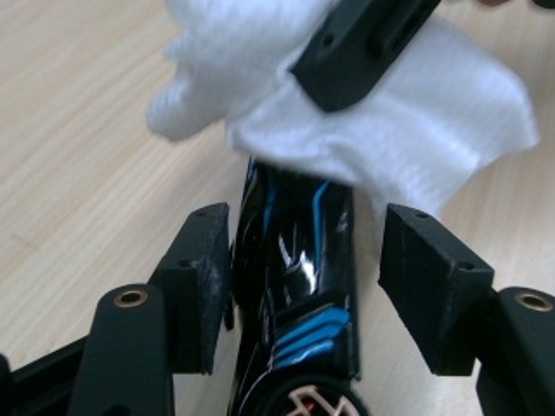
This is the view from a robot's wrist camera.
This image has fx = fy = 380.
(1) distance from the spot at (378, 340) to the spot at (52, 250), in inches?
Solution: 5.7 in
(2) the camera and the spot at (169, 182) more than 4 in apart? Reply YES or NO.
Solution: YES
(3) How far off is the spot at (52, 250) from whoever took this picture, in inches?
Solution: 6.6 in
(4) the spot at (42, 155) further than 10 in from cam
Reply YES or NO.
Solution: NO
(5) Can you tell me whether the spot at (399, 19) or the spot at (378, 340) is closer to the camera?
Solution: the spot at (399, 19)
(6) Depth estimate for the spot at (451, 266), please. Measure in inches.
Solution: 2.5 in
